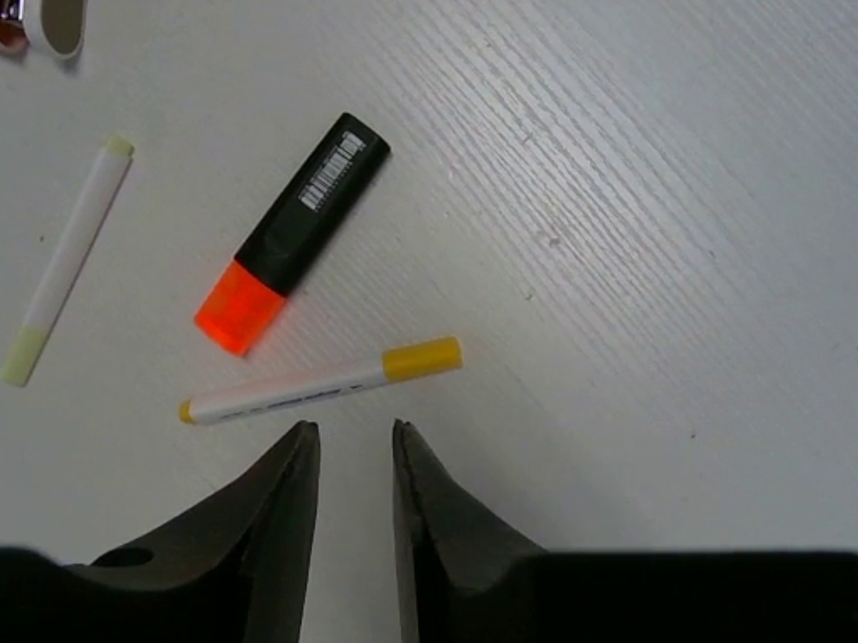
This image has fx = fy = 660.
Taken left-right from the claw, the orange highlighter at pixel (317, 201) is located 2 centimeters to the left.
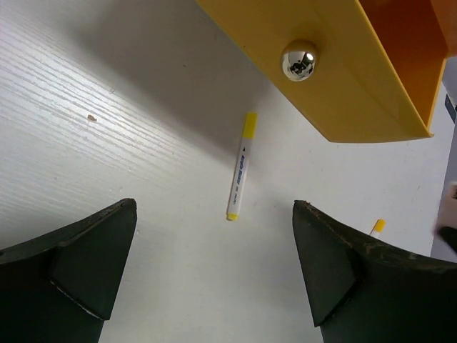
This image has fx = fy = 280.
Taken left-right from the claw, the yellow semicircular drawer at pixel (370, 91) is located 10 centimeters to the right.
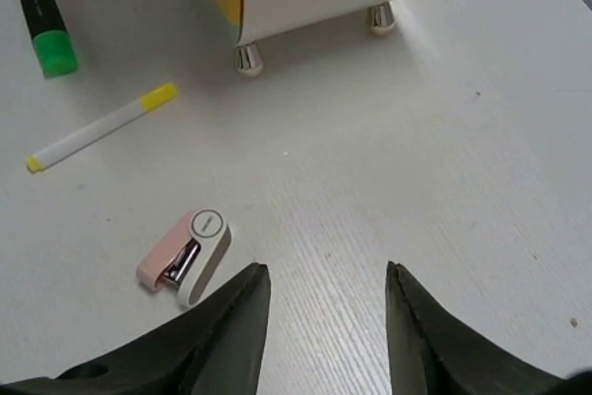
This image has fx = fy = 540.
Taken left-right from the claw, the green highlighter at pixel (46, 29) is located 24 centimeters to the left.
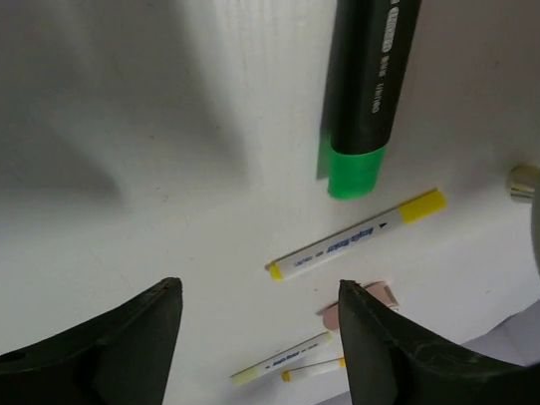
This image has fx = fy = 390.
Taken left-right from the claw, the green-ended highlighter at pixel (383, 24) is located 4 centimeters to the right.
